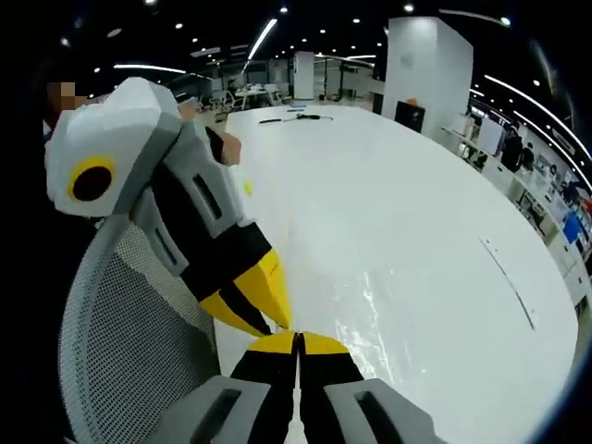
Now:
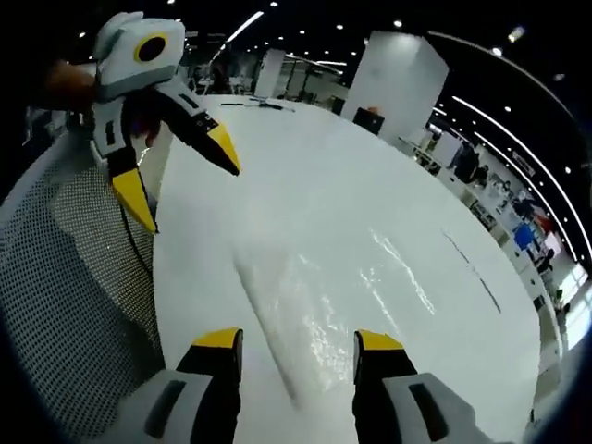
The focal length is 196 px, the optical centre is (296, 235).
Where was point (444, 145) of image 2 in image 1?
[487, 131]
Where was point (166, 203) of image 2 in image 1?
hidden
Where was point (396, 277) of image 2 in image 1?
[419, 298]
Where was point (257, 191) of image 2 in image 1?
[296, 222]
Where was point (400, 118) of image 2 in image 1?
[440, 107]
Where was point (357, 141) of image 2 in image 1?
[397, 143]
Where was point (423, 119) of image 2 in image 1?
[462, 105]
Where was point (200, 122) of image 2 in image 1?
moved
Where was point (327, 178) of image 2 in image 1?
[364, 196]
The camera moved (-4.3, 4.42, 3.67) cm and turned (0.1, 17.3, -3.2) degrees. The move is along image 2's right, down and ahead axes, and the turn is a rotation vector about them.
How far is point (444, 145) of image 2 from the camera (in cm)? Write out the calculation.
In image 1: (487, 131)
Lens distortion: too large to triangulate
Estimated depth ≈ 172.7 cm
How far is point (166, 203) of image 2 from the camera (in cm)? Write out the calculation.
In image 1: hidden, so can't triangulate
Estimated depth ≈ 24.0 cm
